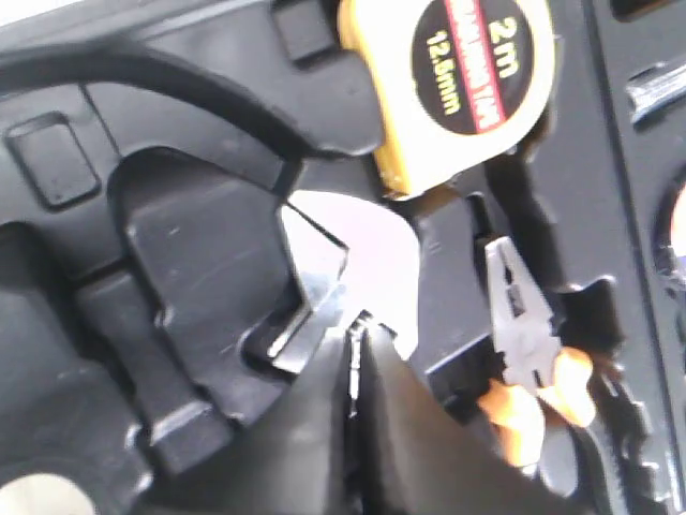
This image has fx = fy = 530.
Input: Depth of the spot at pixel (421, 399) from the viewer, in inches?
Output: Around 3.4 inches.
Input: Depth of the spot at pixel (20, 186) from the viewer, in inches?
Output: Around 4.7 inches.
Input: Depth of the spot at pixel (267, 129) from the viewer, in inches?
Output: Around 5.4 inches.
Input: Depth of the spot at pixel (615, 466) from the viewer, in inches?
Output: Around 9.1 inches.
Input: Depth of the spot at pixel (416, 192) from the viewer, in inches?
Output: Around 5.9 inches.
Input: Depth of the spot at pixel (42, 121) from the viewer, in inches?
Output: Around 4.7 inches.
